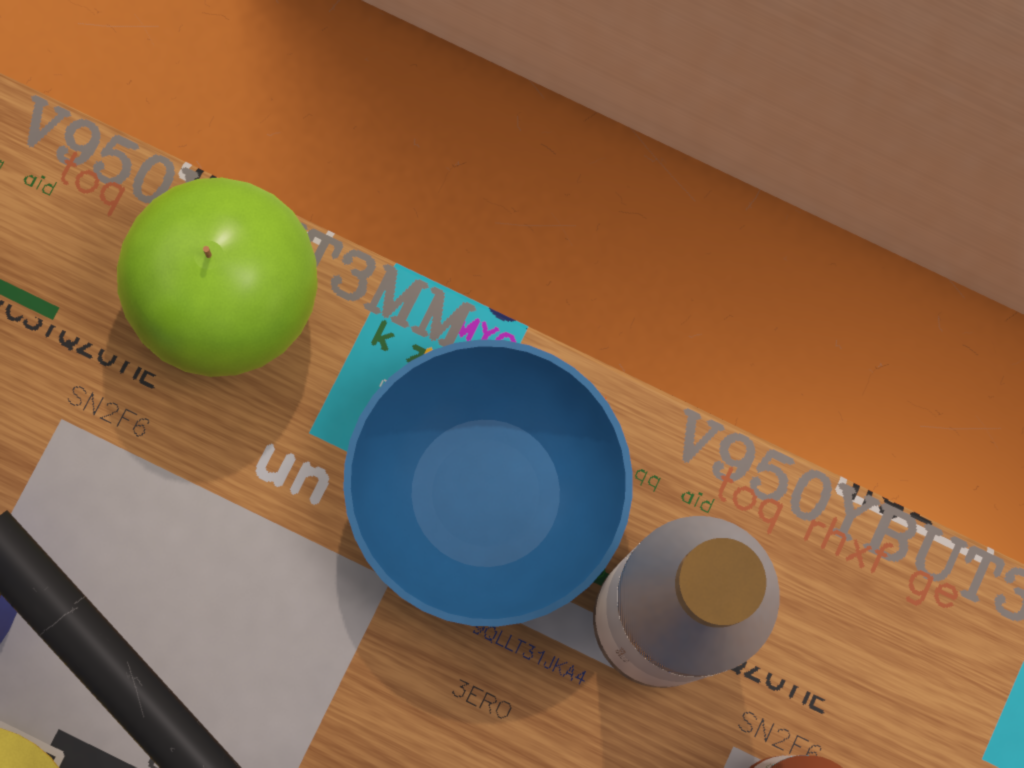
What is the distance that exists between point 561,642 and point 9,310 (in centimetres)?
28.1

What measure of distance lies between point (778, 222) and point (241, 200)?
84.7 cm

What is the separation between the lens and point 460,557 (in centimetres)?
88.7

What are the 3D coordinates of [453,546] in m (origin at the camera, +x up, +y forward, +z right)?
(-0.070, 0.888, -0.025)

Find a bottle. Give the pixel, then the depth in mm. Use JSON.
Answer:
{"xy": [687, 603], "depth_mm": 704}

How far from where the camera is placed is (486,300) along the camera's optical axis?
5.267 feet

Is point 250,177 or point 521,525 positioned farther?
point 250,177

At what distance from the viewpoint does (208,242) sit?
83.3 centimetres

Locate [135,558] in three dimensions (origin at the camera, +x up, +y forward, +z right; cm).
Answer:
(-7.5, 88.5, -16.2)

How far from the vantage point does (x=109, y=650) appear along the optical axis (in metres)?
0.747

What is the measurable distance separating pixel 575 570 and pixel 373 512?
89 mm

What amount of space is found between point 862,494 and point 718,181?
75.7 centimetres

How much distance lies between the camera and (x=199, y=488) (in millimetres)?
892

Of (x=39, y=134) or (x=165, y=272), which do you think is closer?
(x=165, y=272)

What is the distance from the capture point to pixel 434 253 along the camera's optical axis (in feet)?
5.284

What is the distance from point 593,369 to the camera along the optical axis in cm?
90.9

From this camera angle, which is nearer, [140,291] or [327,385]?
[140,291]

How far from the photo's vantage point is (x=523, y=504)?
893mm
